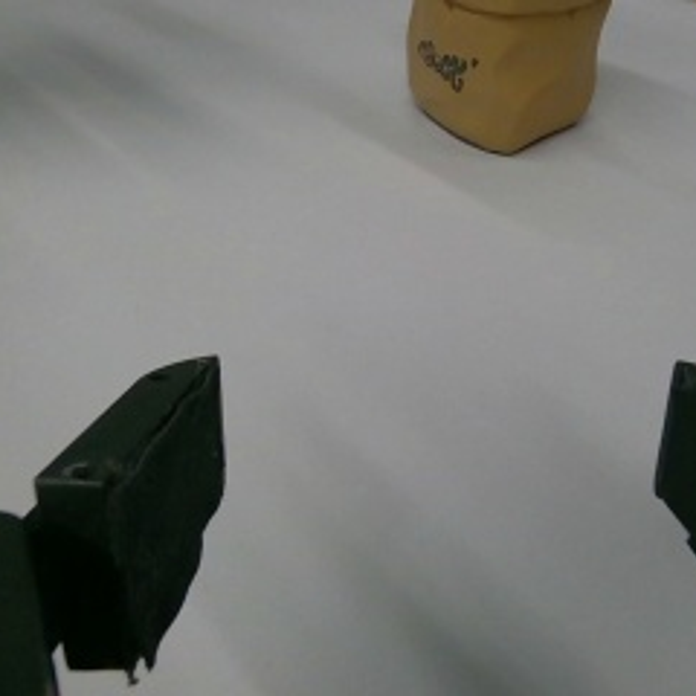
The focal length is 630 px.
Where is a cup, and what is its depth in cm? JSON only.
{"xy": [506, 65], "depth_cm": 24.1}
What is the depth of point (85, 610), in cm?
6.6
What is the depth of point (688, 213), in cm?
23.6
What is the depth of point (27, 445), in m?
0.192
